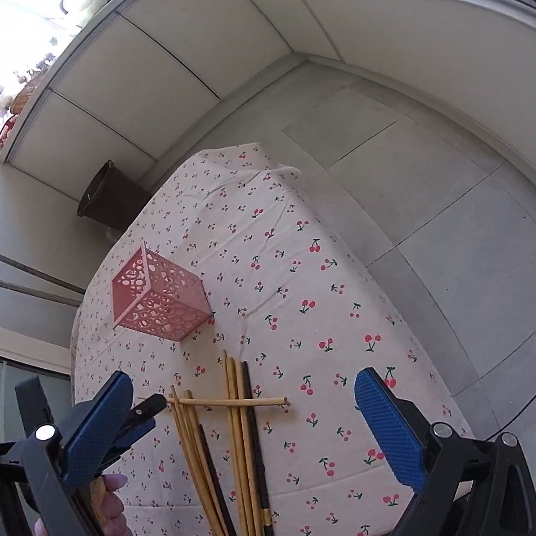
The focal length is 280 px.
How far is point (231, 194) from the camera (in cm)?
40.0
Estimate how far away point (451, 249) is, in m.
0.404
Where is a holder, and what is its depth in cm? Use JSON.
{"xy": [155, 297], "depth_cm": 28.1}
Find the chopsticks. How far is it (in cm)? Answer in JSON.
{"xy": [240, 454], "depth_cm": 24.8}
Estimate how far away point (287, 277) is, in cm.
29.2
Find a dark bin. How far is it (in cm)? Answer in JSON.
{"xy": [110, 198], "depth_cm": 91.7}
